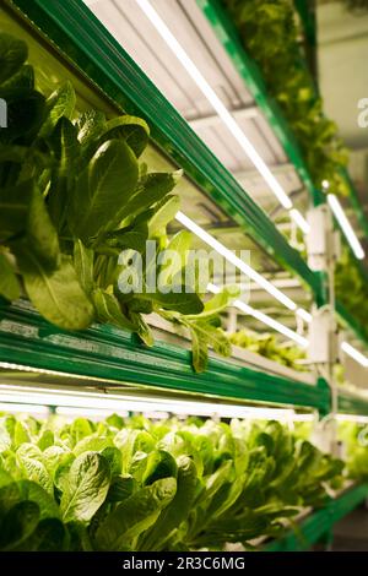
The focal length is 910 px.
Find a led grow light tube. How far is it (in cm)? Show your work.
Location: (234, 260)
Edge pixels: (177, 213), (295, 308)
Size in pixels = sqrt((295 - 177)^2 + (308 - 213)^2) = 151 px
True size ≈ 65.0 cm
Depth = focal length * true size / size in pixels = 910 * 65.0 / 151 = 391.7 cm
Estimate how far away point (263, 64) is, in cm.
455.0
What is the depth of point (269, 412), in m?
4.279
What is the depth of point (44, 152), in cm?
224.9
